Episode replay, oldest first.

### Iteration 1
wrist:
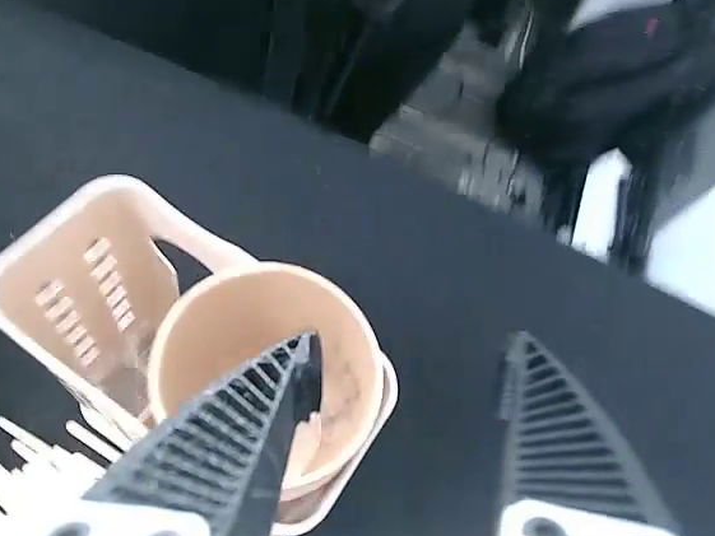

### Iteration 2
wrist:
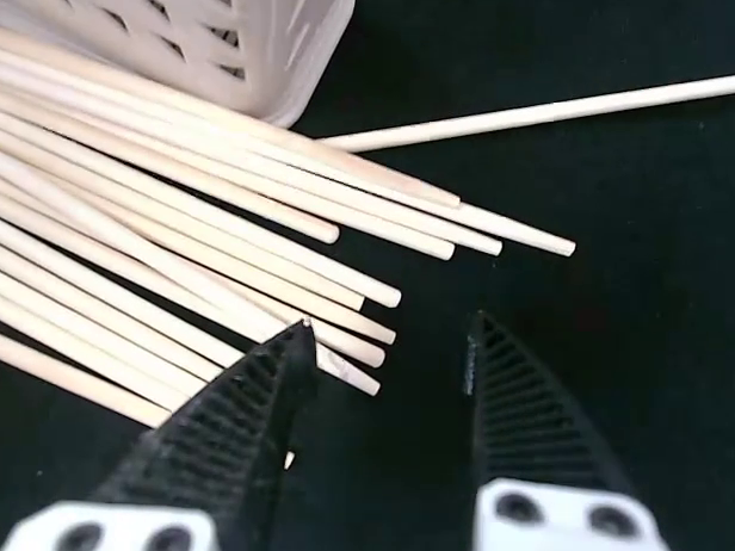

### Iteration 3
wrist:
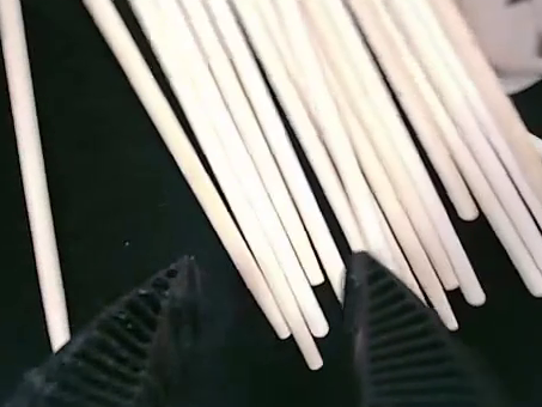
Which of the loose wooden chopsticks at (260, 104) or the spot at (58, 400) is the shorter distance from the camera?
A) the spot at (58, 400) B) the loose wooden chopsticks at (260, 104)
A)
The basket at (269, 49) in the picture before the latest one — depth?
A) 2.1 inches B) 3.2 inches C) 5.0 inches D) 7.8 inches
C)
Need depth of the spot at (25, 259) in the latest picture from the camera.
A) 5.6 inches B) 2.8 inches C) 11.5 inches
A)
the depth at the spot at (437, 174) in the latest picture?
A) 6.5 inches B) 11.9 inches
A)
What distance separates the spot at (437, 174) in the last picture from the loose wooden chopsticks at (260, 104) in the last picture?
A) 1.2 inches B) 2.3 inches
B)
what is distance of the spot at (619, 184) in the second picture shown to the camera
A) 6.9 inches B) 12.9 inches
A)
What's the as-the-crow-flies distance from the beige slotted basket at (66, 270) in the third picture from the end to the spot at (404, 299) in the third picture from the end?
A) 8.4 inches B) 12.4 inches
A)
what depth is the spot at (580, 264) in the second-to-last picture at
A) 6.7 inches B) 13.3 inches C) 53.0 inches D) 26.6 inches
A)
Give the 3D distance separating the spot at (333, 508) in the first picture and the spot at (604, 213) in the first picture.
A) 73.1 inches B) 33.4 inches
B)
